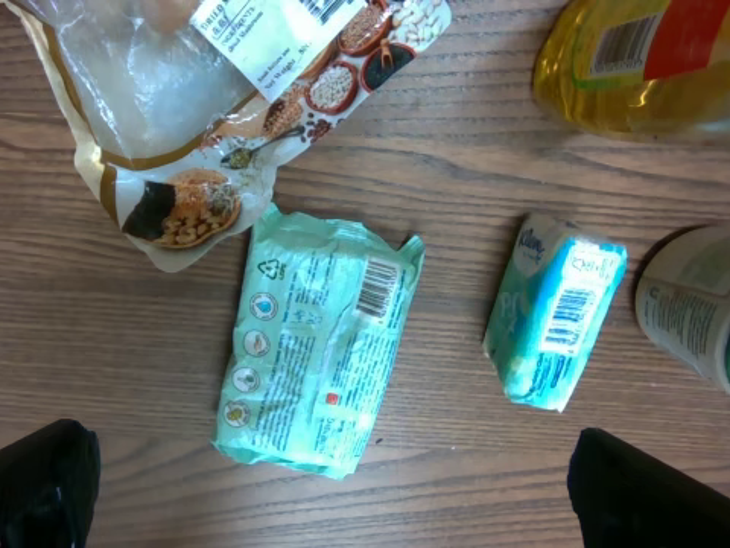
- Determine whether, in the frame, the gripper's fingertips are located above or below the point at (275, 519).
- The gripper's fingertips appear above the point at (275, 519) in the frame.
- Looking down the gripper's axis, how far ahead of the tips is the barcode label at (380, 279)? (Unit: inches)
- Close to 4.9 inches.
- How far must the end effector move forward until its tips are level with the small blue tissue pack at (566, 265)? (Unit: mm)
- Something like 99 millimetres.
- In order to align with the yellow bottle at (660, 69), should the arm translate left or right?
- Confirmed: right.
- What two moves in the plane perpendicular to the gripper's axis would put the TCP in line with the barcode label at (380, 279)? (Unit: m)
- Move the gripper 0.023 metres right and 0.026 metres down.
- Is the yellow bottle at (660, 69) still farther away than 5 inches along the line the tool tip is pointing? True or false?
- False.
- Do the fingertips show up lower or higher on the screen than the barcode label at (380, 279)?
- In the picture, the fingertips appear lower than the barcode label at (380, 279).
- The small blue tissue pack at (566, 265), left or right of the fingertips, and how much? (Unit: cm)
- Around 9.0 centimetres right.
